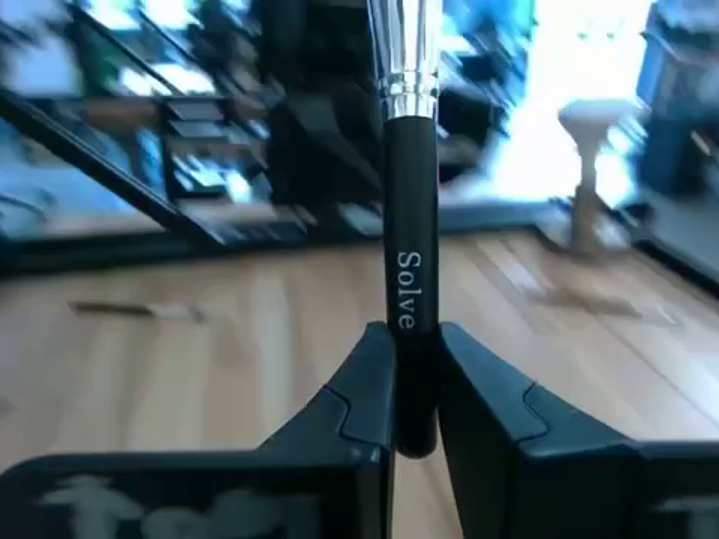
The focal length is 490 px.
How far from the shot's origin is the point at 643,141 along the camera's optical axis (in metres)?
3.243

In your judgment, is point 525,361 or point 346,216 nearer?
point 525,361

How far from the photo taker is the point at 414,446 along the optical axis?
0.323ft

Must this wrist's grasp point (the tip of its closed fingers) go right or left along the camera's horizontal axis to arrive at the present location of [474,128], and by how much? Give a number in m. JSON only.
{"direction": "right", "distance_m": 0.052}

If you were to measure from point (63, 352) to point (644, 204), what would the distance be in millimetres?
669

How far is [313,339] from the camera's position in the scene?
0.428 m

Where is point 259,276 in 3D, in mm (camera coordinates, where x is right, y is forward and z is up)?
(-107, 531, -7)

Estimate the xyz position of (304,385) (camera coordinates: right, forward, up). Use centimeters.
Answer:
(-4.2, 37.7, -8.9)

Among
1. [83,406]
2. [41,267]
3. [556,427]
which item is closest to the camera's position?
[556,427]

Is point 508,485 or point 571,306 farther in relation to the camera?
point 571,306

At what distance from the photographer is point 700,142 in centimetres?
289.4

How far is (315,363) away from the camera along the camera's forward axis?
40.1cm

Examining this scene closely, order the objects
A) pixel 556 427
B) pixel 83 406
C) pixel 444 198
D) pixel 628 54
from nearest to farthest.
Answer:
pixel 556 427
pixel 83 406
pixel 444 198
pixel 628 54

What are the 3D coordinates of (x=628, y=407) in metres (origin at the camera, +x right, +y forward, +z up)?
(0.196, 0.347, -0.101)

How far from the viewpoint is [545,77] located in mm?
4342

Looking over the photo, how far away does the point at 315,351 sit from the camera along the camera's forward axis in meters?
0.413

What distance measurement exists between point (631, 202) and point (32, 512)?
2.297 feet

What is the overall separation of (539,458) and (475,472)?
0.023 metres

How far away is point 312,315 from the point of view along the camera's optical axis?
46.1 centimetres

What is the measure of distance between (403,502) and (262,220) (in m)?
0.412

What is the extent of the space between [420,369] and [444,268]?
449mm

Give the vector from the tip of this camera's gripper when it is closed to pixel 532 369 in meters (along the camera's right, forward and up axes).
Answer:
(0.125, 0.279, -0.063)

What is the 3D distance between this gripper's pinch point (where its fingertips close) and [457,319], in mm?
353

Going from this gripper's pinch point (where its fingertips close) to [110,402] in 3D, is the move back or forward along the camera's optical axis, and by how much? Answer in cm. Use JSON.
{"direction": "forward", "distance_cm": 25.5}

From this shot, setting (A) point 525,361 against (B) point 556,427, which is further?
(A) point 525,361

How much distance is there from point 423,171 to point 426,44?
0.081 ft

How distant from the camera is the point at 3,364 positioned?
40.4 centimetres
